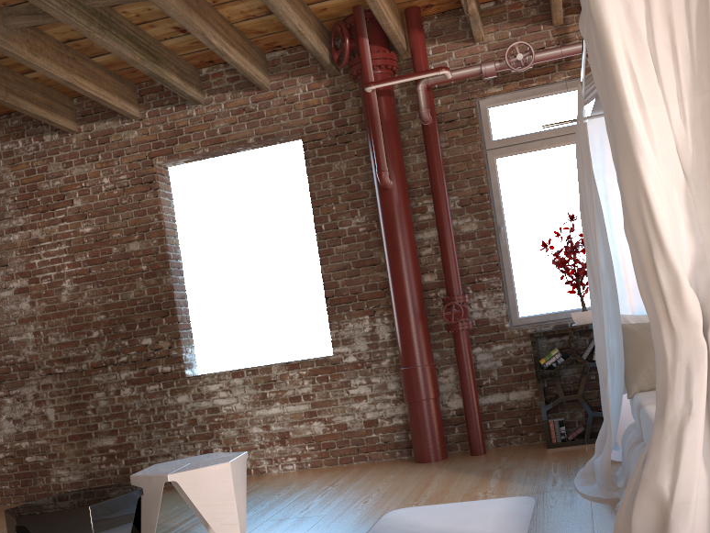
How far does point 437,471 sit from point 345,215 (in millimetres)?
2157

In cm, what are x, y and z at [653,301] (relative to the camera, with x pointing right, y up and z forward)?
(97, -11, 258)

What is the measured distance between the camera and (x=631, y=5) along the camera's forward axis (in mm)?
2574

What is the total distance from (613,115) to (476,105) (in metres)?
3.76

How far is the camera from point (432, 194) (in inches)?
239

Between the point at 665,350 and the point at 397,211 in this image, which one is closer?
the point at 665,350

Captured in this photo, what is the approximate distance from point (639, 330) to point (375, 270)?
245cm

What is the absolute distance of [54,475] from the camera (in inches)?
279

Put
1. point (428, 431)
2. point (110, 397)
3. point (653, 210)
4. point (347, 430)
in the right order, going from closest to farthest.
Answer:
point (653, 210), point (428, 431), point (347, 430), point (110, 397)

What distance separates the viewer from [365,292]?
6.41 metres

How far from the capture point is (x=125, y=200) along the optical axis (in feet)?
22.9

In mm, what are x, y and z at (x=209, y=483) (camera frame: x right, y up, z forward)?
(-723, -1089, 4044)

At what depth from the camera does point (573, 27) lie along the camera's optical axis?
19.9 ft

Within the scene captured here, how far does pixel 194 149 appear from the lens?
6837mm

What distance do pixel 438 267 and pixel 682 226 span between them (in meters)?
3.72

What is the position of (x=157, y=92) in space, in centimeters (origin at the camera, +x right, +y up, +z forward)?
(-165, 145, 695)

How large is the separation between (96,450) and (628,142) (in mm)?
5731

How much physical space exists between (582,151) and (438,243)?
6.79 feet

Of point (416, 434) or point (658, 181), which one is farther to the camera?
point (416, 434)

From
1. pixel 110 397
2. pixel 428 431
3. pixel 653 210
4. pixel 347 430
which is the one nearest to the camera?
pixel 653 210

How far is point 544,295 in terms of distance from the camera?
6127 mm

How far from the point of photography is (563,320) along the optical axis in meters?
6.09

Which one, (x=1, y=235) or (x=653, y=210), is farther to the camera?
(x=1, y=235)
